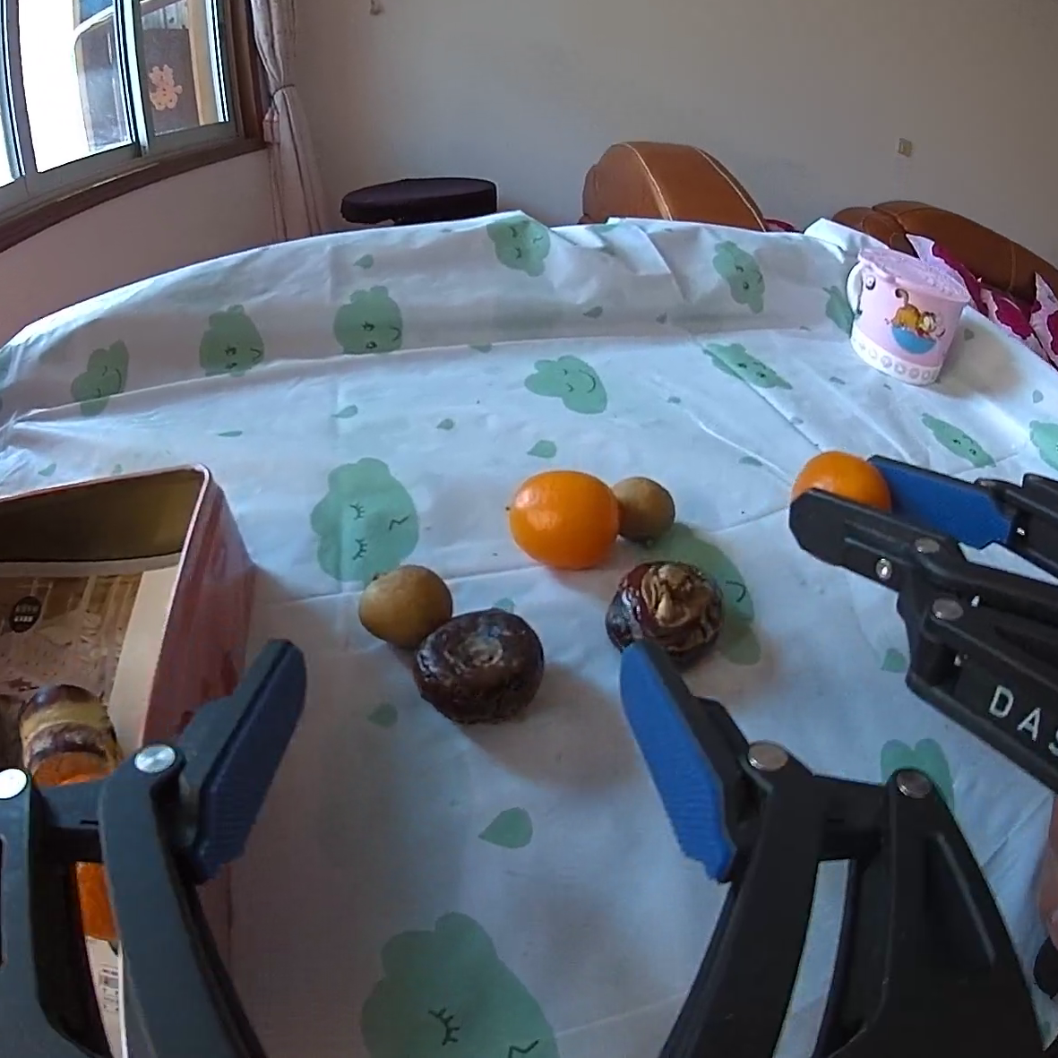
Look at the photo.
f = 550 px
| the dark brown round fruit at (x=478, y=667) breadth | 3.5 centimeters |
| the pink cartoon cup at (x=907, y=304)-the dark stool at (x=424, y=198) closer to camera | the pink cartoon cup |
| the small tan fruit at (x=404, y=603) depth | 16.3 centimeters |
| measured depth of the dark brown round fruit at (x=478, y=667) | 14.3 centimeters |
